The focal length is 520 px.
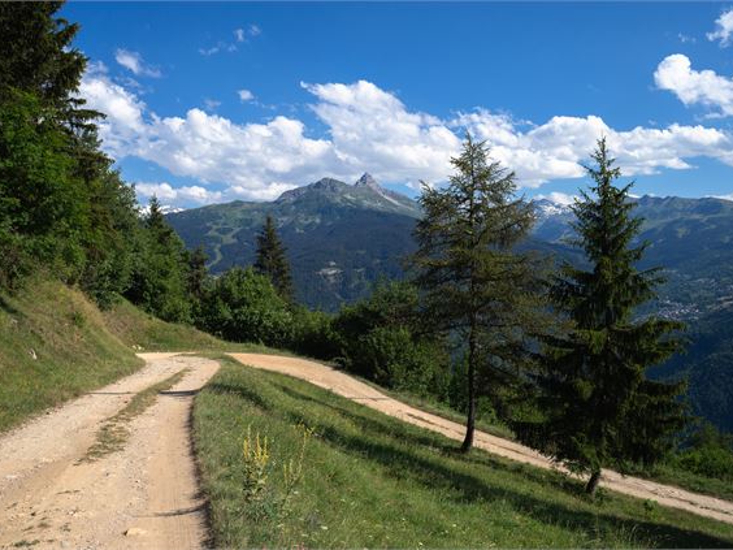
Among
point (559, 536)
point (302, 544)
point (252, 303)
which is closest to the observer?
point (302, 544)

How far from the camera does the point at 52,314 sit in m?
23.6

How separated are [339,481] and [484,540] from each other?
2868mm

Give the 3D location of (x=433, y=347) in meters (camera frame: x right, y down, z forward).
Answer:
(2.65, 2.89, 20.70)

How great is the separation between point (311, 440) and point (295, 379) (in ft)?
63.9

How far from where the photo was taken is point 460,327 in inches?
775

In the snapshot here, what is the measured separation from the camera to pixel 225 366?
2950 cm

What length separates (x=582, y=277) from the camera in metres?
18.2

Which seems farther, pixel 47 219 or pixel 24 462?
pixel 47 219

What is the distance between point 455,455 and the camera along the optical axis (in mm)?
20460

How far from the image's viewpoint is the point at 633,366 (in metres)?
17.2

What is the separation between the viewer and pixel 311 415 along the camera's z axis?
1882cm

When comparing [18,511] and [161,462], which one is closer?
[18,511]

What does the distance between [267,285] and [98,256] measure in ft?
76.8

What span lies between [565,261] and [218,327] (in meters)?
42.9

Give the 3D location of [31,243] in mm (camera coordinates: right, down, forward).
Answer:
(-11770, -1096, 18253)

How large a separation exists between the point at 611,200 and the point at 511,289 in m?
4.55

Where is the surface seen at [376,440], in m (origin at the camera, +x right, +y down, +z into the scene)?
(0.34, 5.78, 18.27)

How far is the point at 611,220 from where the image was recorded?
18.1 m

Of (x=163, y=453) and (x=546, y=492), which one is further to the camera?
(x=546, y=492)

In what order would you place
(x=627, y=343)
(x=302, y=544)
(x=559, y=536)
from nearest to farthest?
(x=302, y=544), (x=559, y=536), (x=627, y=343)

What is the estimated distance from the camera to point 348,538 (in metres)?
6.96

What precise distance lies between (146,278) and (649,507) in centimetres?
4658
